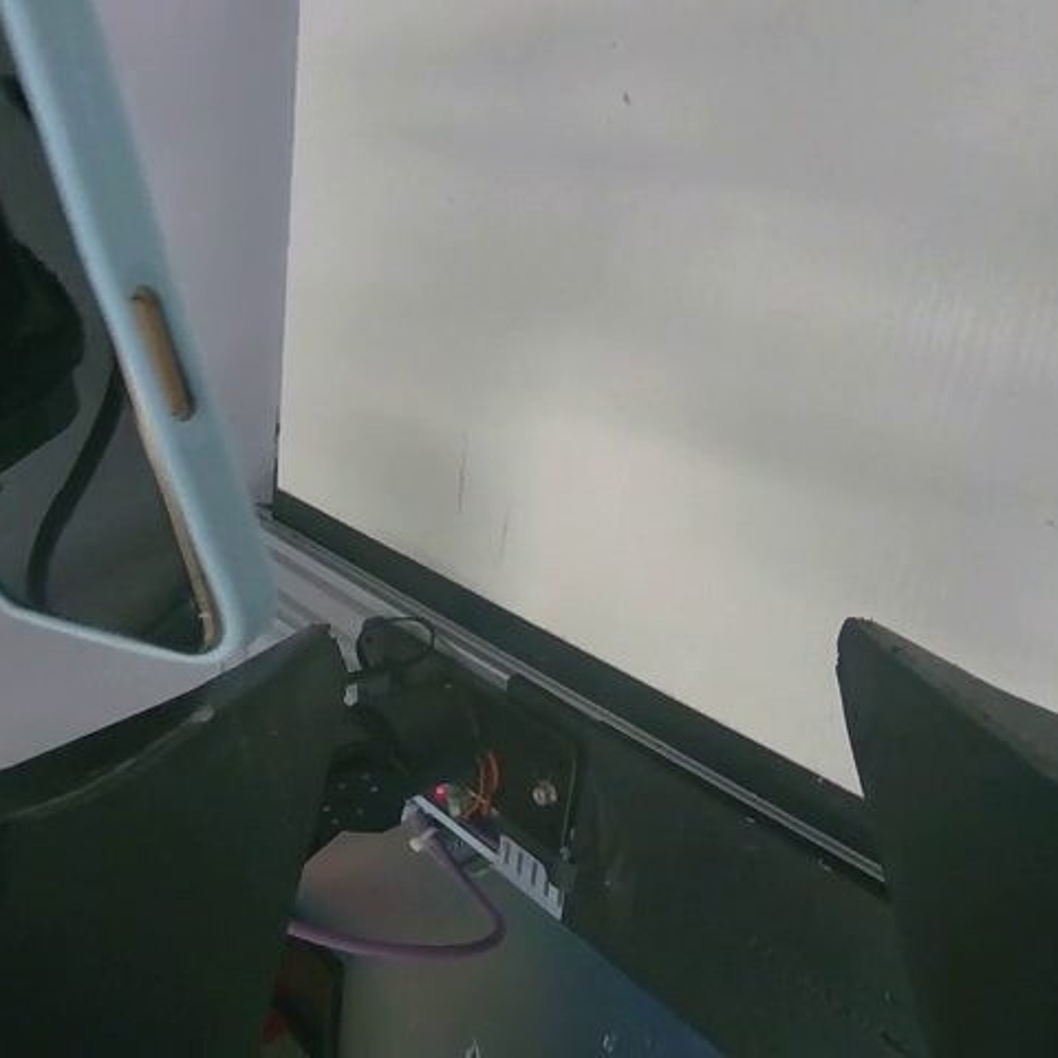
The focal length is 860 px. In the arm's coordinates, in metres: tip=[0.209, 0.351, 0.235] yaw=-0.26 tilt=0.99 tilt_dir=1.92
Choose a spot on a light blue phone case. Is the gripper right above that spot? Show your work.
Light blue phone case: at (58, 42)
Spot straight below the gripper: (994, 530)
Gap right in the picture ≈ -0.031 m
Gap up in the picture ≈ 0.087 m
Picture right, in the arm's axes = (cos(yaw), sin(yaw)) = (cos(-0.26), sin(-0.26)) = (0.966, -0.257)
Picture up, in the arm's axes = (-sin(yaw), cos(yaw)) = (0.257, 0.966)
Move = gap right × picture right + gap up × picture up = -0.031 × (0.966, -0.257) + 0.087 × (0.257, 0.966) = (-0.008, 0.092) m
New position = tip + move = (0.209, 0.351) + (-0.008, 0.092) = (0.201, 0.443) m
Length of the move = √((-0.008)² + 0.092²) = 0.092 m
Lined up (within 0.02 m)? 0.092 ≥ 0.02, so no
